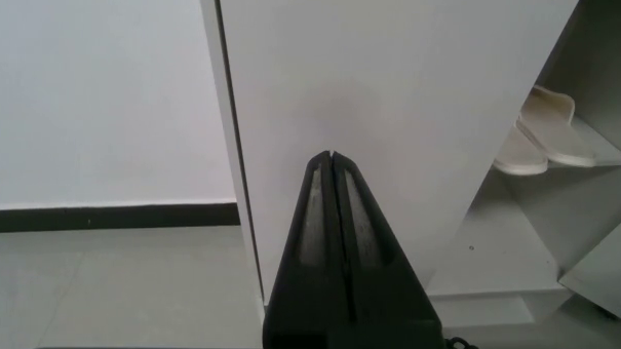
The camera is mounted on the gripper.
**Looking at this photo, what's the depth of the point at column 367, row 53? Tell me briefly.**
Approximately 219 millimeters.

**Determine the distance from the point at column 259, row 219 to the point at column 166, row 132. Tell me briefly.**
Roughly 318 millimeters in a straight line.

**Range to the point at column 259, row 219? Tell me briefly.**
Estimated at 311 millimeters.

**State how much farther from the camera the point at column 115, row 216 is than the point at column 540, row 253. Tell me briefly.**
129 millimeters, approximately.

